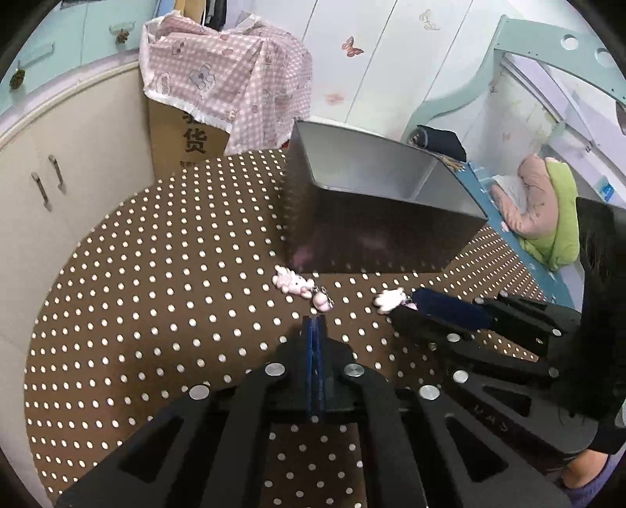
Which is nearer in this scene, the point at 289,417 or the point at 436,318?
the point at 289,417

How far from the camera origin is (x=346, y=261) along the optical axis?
15.8cm

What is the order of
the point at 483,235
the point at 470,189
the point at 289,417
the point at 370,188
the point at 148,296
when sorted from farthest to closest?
1. the point at 470,189
2. the point at 483,235
3. the point at 370,188
4. the point at 148,296
5. the point at 289,417

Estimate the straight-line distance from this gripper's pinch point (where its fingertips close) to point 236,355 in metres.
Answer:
0.045

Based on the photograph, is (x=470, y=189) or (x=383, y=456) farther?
(x=470, y=189)

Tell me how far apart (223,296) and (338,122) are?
1.499 m

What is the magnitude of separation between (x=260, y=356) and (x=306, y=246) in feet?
0.220

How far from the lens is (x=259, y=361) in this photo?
0.118m

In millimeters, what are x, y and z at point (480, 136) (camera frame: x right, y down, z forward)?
(1169, -882, 1226)

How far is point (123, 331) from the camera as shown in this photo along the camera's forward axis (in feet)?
0.336

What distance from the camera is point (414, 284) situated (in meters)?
0.180

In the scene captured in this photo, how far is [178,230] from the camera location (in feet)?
0.509

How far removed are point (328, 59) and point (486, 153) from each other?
4.163ft

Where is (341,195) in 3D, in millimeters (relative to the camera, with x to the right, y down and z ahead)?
(13, -32, 113)

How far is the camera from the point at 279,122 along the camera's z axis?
0.921 metres

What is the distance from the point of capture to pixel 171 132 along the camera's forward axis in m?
0.693

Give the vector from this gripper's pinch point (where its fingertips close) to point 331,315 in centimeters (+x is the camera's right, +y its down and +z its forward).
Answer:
(1.1, -0.2, 1.5)

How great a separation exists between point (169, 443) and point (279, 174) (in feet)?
0.755

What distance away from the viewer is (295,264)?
15.4 cm

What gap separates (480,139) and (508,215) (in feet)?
2.076

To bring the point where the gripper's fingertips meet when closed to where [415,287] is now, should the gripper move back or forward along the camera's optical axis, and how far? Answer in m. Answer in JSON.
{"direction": "forward", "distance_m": 0.047}

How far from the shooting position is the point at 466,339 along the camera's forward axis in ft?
0.347

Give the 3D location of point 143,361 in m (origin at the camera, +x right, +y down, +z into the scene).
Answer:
(-0.091, 0.053, 0.097)

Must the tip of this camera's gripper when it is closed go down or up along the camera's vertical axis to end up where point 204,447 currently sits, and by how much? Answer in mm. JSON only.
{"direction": "down", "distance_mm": 18}

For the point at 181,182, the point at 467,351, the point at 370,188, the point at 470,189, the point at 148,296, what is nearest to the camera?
the point at 467,351

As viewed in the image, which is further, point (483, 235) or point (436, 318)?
point (483, 235)

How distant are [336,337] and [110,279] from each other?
0.498 ft
